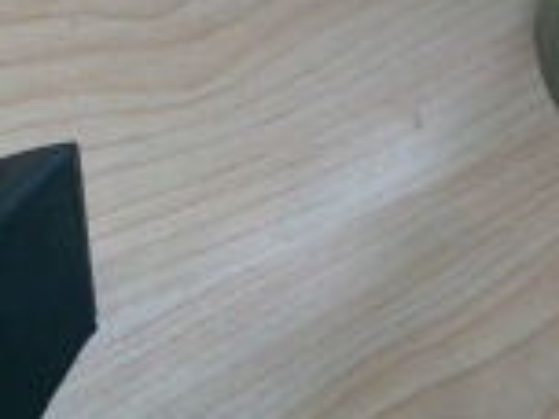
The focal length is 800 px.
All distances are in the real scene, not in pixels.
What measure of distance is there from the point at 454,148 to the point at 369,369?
0.057m

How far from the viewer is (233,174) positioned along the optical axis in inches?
6.40

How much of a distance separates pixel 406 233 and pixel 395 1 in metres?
0.075

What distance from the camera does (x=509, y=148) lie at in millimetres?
173

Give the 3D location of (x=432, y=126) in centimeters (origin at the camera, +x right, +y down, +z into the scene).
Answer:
(3.5, -1.9, 17.6)

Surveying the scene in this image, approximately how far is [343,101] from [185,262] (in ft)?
0.179

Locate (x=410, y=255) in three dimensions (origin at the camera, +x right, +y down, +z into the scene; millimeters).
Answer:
(26, 9, 154)

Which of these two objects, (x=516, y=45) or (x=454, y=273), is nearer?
(x=454, y=273)

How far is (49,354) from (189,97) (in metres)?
0.094

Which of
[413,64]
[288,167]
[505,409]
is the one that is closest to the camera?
[505,409]

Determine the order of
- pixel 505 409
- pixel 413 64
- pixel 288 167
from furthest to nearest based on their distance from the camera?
1. pixel 413 64
2. pixel 288 167
3. pixel 505 409

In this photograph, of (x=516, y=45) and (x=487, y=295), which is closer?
(x=487, y=295)

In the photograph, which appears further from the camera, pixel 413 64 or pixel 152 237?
pixel 413 64

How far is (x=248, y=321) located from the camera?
0.468 feet

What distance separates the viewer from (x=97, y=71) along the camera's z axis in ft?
0.582

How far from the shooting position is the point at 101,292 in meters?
0.144

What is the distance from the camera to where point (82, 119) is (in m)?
0.169

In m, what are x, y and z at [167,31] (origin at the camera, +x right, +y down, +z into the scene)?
(-0.026, -0.042, 0.187)

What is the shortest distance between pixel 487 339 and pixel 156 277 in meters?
0.061

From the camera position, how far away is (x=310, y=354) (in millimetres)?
140

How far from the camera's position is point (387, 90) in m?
0.182

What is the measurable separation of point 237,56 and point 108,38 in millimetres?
29

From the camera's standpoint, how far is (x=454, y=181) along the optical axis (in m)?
0.167
